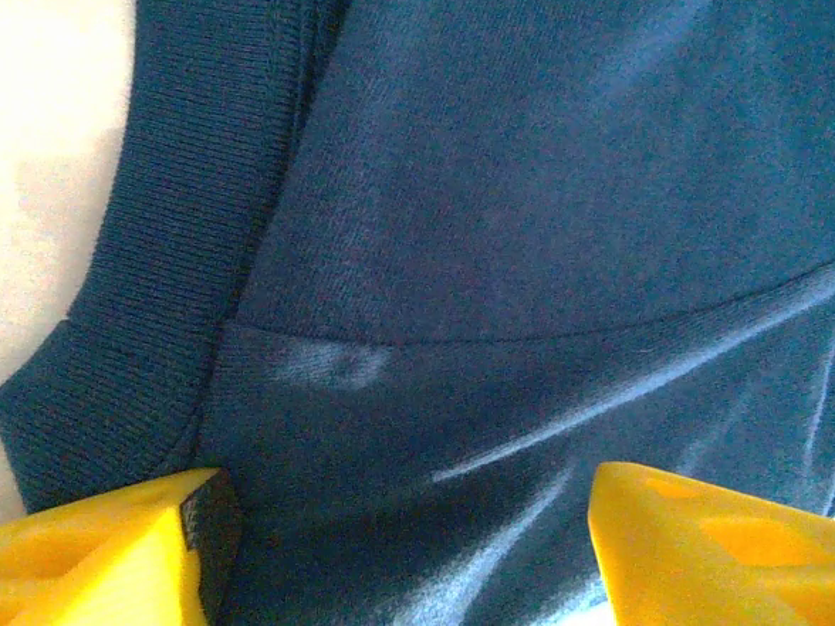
The navy cloth at <475, 224> is located 48 millimeters from the end effector's fingertips.
